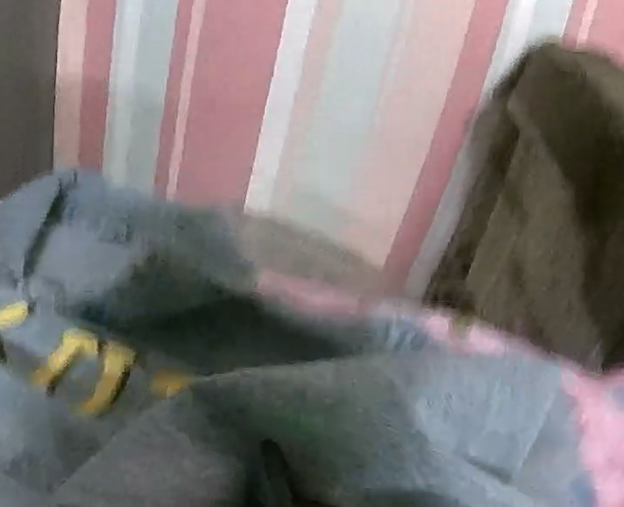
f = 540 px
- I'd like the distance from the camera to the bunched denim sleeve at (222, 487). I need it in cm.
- Close to 11 centimeters.
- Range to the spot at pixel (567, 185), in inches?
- About 20 inches.
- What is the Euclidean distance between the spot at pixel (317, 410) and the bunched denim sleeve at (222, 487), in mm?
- Looks like 32 millimeters.
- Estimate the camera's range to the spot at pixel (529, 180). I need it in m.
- Roughly 0.63 meters from the viewpoint.
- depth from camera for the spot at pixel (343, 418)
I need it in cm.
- Maybe 13 centimeters.
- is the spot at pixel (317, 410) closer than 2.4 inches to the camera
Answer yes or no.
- no
